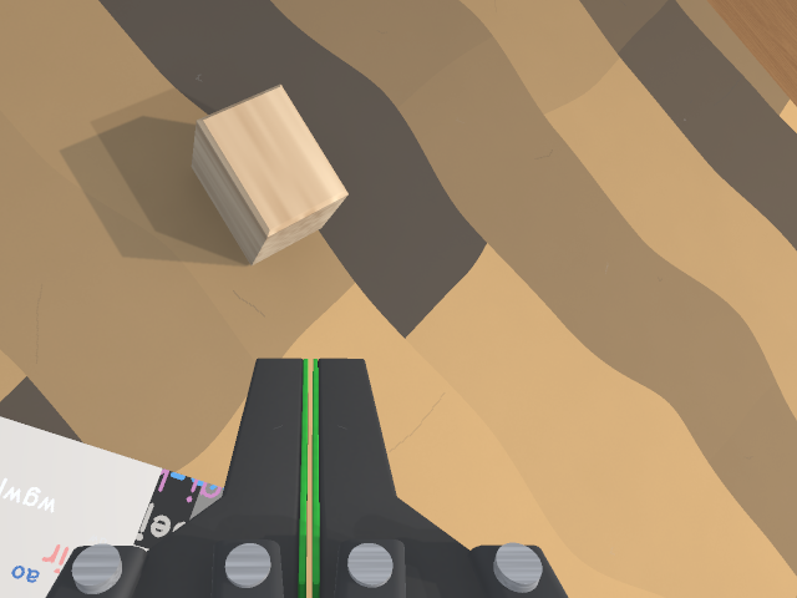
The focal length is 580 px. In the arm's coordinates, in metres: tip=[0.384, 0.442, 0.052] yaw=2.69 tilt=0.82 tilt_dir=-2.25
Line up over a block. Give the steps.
Block: at (265, 173)
Spot straight below the gripper: (239, 411)
Gap right in the image ≈ 0.001 m
Gap up in the image ≈ 0.066 m
Image right, in the arm's axes = (cos(yaw), sin(yaw)) = (cos(2.69), sin(2.69)) = (-0.900, 0.436)
Image up, in the arm's axes = (-sin(yaw), cos(yaw)) = (-0.436, -0.900)
Move = gap right * image right + gap up * image up = 0.001 * (-0.900, 0.436) + 0.066 * (-0.436, -0.900) = (-0.030, -0.059) m
Target = tip + move = (0.384, 0.442) + (-0.030, -0.059) = (0.354, 0.383) m
Distance to move = sqrt((-0.030)^2 + (-0.059)^2) = 0.066 m
Lined up before the move (within 0.02 m)? 0.066 >= 0.02, so no
